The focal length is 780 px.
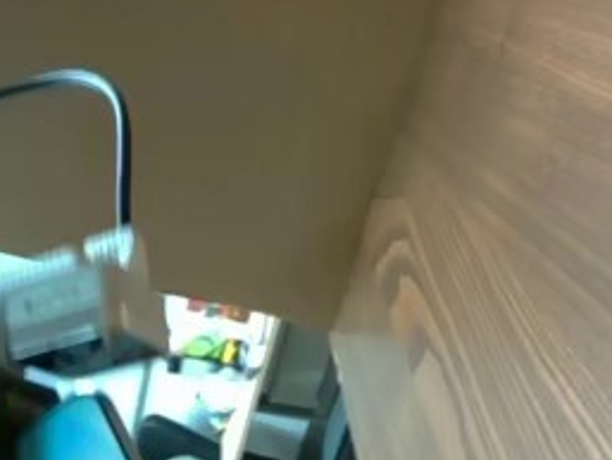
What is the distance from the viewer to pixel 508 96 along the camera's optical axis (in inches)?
24.34

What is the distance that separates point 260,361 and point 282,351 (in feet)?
0.64

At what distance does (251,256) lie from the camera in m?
0.99

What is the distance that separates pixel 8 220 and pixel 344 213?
43.4 cm

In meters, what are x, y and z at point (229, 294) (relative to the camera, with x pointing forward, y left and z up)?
(1.008, 0.102, -0.085)

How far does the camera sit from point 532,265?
1.680 feet

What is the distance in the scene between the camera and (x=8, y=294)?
23.3 centimetres

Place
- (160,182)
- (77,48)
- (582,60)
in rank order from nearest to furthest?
(582,60) < (77,48) < (160,182)

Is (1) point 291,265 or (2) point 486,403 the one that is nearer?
(2) point 486,403

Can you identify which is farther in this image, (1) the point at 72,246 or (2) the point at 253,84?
(1) the point at 72,246

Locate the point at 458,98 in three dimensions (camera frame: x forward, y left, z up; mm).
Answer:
(729, -134, 117)

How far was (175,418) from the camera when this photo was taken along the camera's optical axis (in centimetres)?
262.2

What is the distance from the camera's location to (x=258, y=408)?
8.065ft

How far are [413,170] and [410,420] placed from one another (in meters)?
0.27

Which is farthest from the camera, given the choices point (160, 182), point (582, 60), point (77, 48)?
point (160, 182)

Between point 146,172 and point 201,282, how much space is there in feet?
0.53

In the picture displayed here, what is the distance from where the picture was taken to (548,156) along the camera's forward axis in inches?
20.75

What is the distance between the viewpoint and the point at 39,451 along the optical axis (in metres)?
0.23

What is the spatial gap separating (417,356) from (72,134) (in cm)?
51.0

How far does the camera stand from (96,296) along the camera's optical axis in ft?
0.74

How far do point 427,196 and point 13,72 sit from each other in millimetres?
509

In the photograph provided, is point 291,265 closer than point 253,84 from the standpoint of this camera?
No

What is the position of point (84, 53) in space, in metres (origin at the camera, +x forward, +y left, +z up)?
(0.892, 0.259, 0.203)
